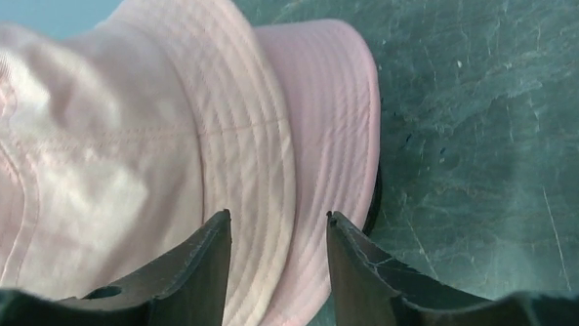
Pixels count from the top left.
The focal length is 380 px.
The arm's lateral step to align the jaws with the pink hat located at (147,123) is 0.060 m left.
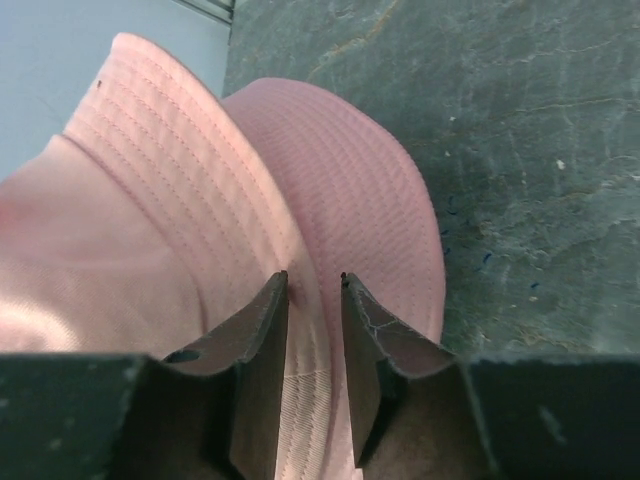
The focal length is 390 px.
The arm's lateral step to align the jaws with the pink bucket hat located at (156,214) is 0.057 m left.
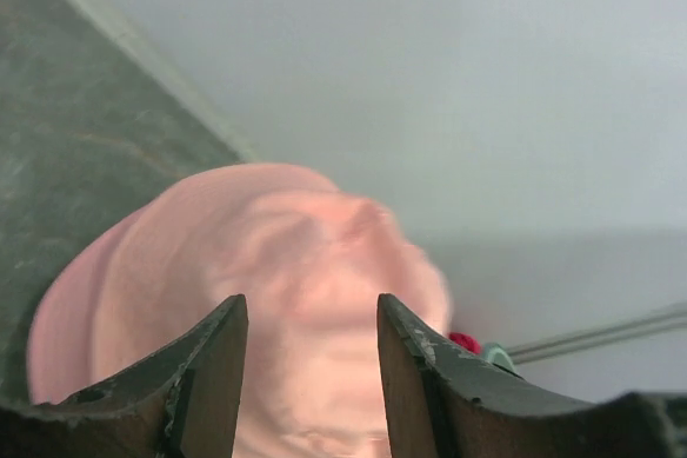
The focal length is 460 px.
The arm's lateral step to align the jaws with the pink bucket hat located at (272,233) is 0.022 m left.
